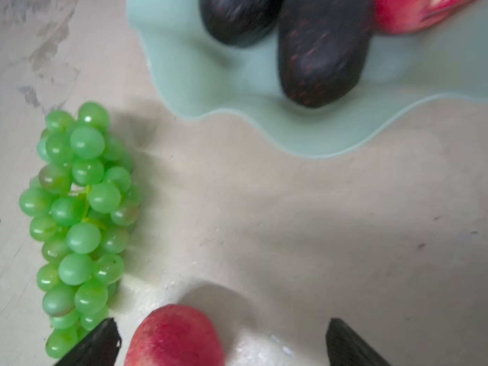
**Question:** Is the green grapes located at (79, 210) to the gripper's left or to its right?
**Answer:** left

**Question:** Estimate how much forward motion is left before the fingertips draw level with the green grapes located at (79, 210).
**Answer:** 8 cm

